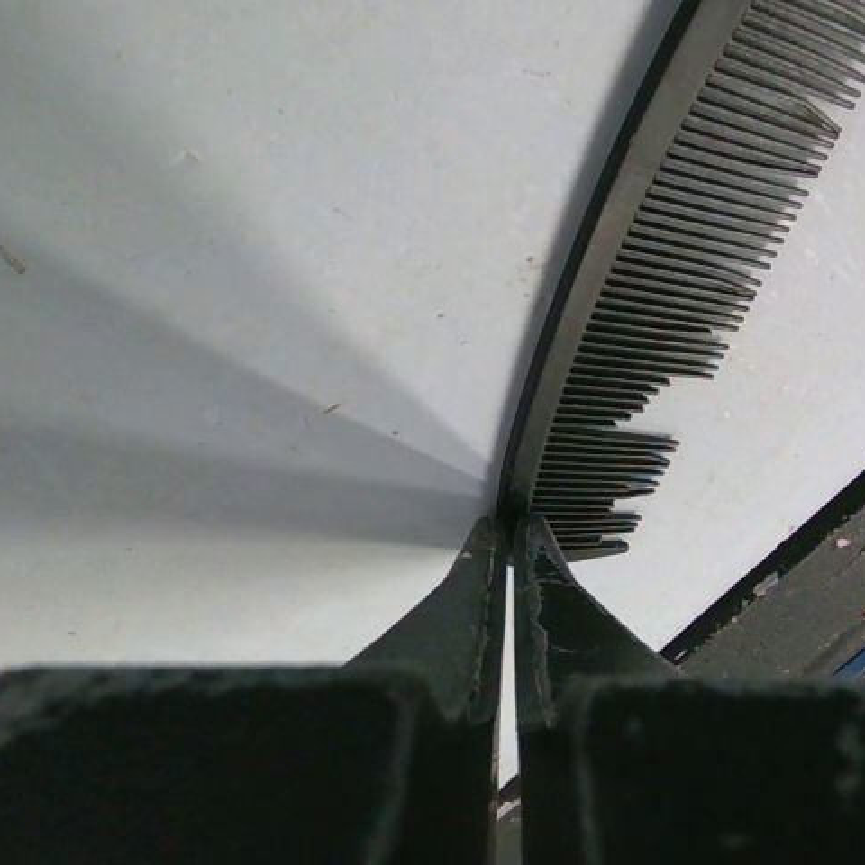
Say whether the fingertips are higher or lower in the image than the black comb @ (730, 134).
Lower
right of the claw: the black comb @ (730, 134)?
Yes
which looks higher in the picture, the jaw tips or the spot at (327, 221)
The spot at (327, 221)
